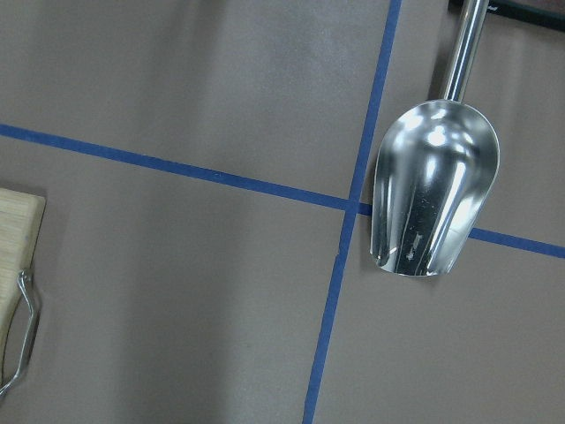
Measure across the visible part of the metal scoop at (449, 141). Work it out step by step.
Physical size: about 8.5 cm
Edge pixels: (400, 118), (498, 164)
Apparent size = sqrt((498 - 400)^2 + (164 - 118)^2) = 108 px
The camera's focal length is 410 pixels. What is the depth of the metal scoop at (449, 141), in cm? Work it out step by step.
Depth = focal length * physical size / apparent size = 410 * 8.5 / 108 = 32.3 cm
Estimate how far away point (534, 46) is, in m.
0.37
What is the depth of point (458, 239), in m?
0.34
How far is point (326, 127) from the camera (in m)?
0.36
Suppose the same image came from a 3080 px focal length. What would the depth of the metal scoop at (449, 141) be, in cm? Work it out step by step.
Depth = focal length * physical size / apparent size = 3080 * 8.5 / 108 = 242.4 cm
